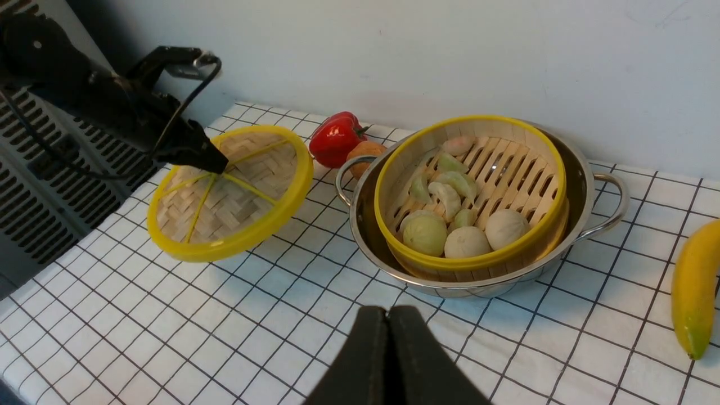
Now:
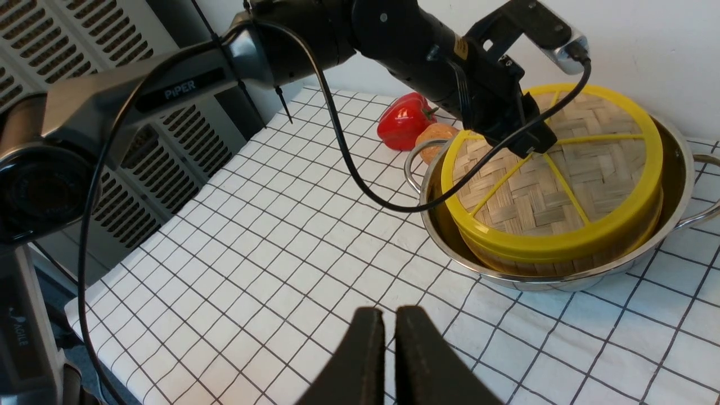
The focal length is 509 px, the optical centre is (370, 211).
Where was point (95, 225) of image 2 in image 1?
[5, 238]
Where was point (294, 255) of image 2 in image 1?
[222, 268]
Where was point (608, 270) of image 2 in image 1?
[520, 276]
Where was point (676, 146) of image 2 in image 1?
[579, 166]
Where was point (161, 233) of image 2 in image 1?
[79, 247]
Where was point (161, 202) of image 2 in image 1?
[79, 216]
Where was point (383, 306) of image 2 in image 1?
[313, 317]
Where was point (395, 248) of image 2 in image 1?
[325, 260]
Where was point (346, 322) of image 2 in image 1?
[275, 333]
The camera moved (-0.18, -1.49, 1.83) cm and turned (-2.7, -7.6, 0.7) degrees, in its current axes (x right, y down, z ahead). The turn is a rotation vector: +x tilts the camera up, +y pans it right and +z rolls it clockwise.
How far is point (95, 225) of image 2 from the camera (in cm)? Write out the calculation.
Same point in image 1: (5, 238)
Lens distortion: small
With the camera's turn undone = (5, 238) rotated by (2.7, 7.6, -0.7) degrees = (99, 216)
Disparity in y = 216 − 225 = -9 px, too small to triangulate
Estimated depth ≈ 104.3 cm
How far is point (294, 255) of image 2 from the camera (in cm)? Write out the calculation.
Same point in image 1: (222, 268)
Lens distortion: small
With the camera's turn undone = (222, 268) rotated by (2.7, 7.6, -0.7) degrees = (294, 244)
Disparity in y = 244 − 255 = -11 px
Pixels from centre = 244 − 211 = 33 px
Depth = (focal length × move down − pixels from centre × move ahead) ÷ disparity = (509 × (-1.49) − 33 × 1.83) ÷ (-11) = (-758.41 − 60.39) ÷ (-11) = -818.8 ÷ (-11) = 74.4 cm
